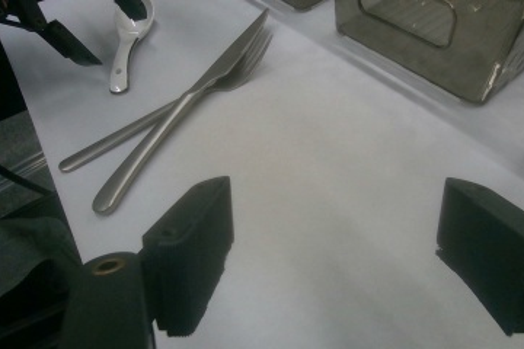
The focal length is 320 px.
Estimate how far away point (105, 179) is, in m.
0.223
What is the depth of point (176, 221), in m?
0.072
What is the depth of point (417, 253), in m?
0.170
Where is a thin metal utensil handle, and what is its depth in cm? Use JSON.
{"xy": [121, 134], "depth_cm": 24.3}
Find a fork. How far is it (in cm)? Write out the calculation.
Position in the image: (226, 76)
Edges: (93, 207), (267, 33)
Size in pixels = sqrt((267 - 93)**2 + (207 - 33)**2) = 246 px
Real size ~ 19.7 cm
Depth = focal length * real size / size in pixels = 320 * 19.7 / 246 = 25.6 cm
